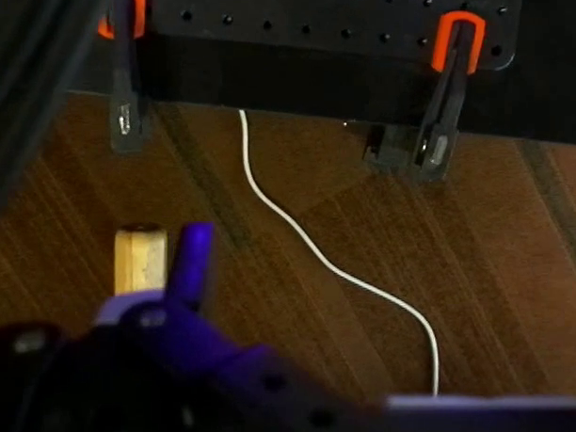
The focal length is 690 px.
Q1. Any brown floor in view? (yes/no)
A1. Yes.

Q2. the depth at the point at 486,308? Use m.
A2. 1.50 m.

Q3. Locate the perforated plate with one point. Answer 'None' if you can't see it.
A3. 311,8

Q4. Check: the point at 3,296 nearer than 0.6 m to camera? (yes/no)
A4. No.

